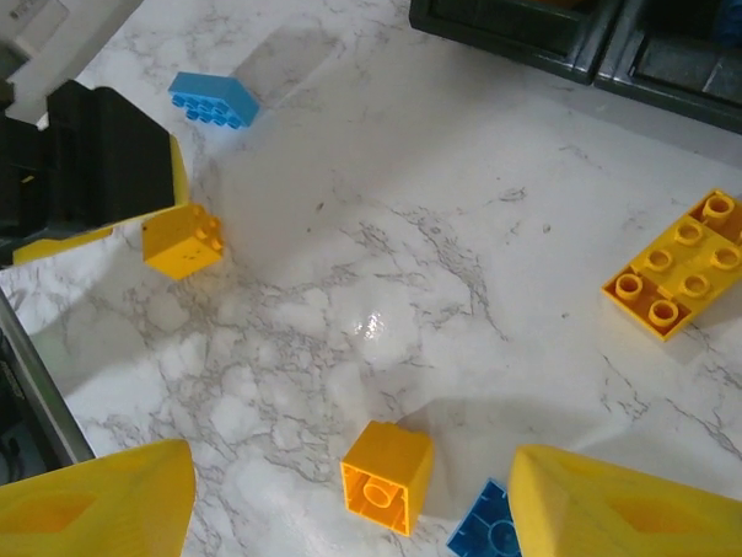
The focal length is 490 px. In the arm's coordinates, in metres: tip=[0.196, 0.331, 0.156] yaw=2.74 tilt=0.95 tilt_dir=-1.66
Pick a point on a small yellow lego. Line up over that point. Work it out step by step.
Small yellow lego: pixel (386, 477)
Where the gripper would land: (471, 493)
Gap right in the picture ≈ -0.031 m
Gap up in the picture ≈ 0.005 m
Picture right, in the arm's axes = (cos(yaw), sin(yaw)) = (cos(2.74), sin(2.74)) = (-0.920, 0.391)
Picture up, in the arm's axes = (-sin(yaw), cos(yaw)) = (-0.391, -0.920)
Move = gap right · picture right + gap up · picture up = -0.031 · (-0.920, 0.391) + 0.005 · (-0.391, -0.920) = (0.027, -0.017) m
Goal = tip + move = (0.196, 0.331) + (0.027, -0.017) = (0.223, 0.314) m
Distance to move = √(0.027² + (-0.017)²) = 0.032 m
Lined up to begin with (within 0.02 m)? 0.032 ≥ 0.02, so no
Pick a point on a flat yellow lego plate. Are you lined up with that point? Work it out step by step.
Flat yellow lego plate: pixel (681, 262)
Where the gripper would land: (471, 493)
Gap right in the picture ≈ 0.094 m
Gap up in the picture ≈ 0.085 m
Picture right, in the arm's axes = (cos(yaw), sin(yaw)) = (cos(2.74), sin(2.74)) = (-0.920, 0.391)
Picture up, in the arm's axes = (-sin(yaw), cos(yaw)) = (-0.391, -0.920)
Move = gap right · picture right + gap up · picture up = 0.094 · (-0.920, 0.391) + 0.085 · (-0.391, -0.920) = (-0.120, -0.041) m
Goal = tip + move = (0.196, 0.331) + (-0.120, -0.041) = (0.076, 0.290) m
Distance to move = √((-0.120)² + (-0.041)²) = 0.127 m
Lined up (within 0.02 m)? 0.127 ≥ 0.02, so no
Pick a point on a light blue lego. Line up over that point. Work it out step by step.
Light blue lego: pixel (214, 100)
Where the gripper would land: (471, 493)
Gap right in the picture ≈ -0.151 m
Gap up in the picture ≈ 0.256 m
Picture right, in the arm's axes = (cos(yaw), sin(yaw)) = (cos(2.74), sin(2.74)) = (-0.920, 0.391)
Picture up, in the arm's axes = (-sin(yaw), cos(yaw)) = (-0.391, -0.920)
Move = gap right · picture right + gap up · picture up = -0.151 · (-0.920, 0.391) + 0.256 · (-0.391, -0.920) = (0.039, -0.295) m
Goal = tip + move = (0.196, 0.331) + (0.039, -0.295) = (0.235, 0.036) m
Distance to move = √(0.039² + (-0.295)²) = 0.298 m
Lined up to begin with (within 0.02 m)? 0.298 ≥ 0.02, so no
